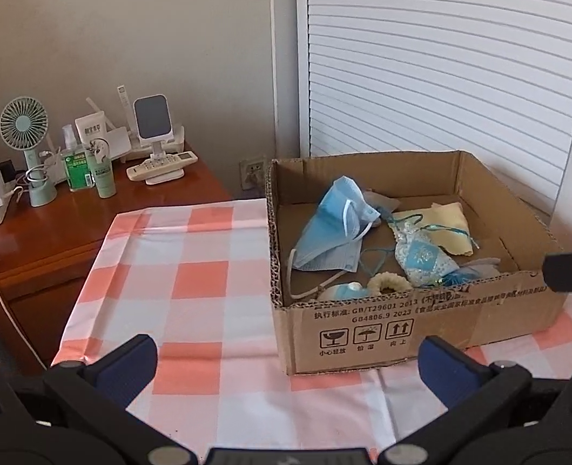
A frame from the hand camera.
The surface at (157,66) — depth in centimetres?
87.6 centimetres.
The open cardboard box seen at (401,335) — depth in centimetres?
28.4 centimetres.
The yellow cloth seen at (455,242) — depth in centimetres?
39.5 centimetres.
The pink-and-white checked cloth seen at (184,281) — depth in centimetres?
40.7 centimetres.
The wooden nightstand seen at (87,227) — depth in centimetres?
61.1 centimetres.
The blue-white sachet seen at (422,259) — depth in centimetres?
35.4 centimetres.
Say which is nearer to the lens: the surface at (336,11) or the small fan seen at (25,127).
The small fan seen at (25,127).
